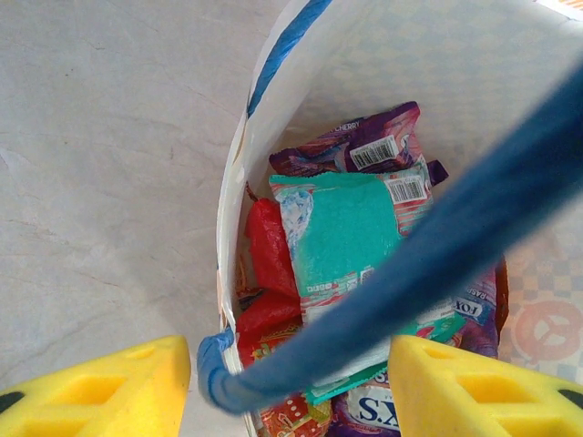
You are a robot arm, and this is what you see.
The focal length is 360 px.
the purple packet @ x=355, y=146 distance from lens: 0.29 m
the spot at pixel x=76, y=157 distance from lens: 0.34 m
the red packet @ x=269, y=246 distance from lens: 0.24 m
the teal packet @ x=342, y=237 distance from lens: 0.23 m
